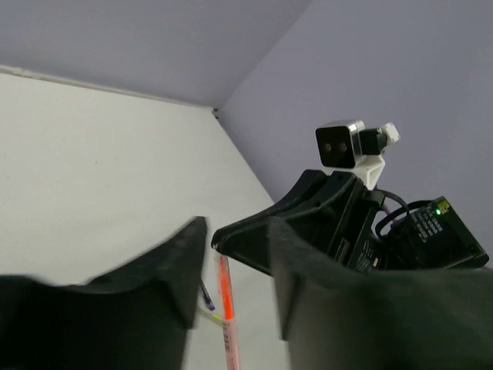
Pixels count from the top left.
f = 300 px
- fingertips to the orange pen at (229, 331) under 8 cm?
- nope
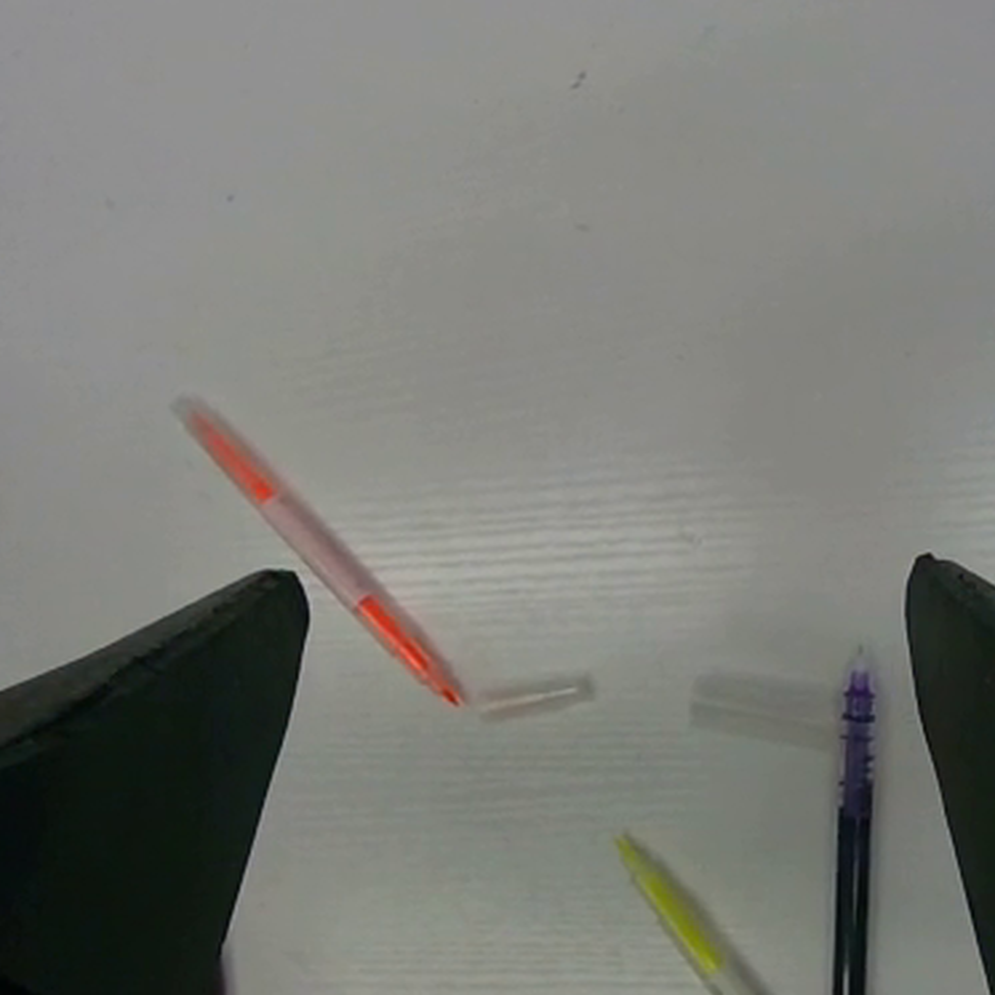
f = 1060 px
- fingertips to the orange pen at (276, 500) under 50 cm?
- yep
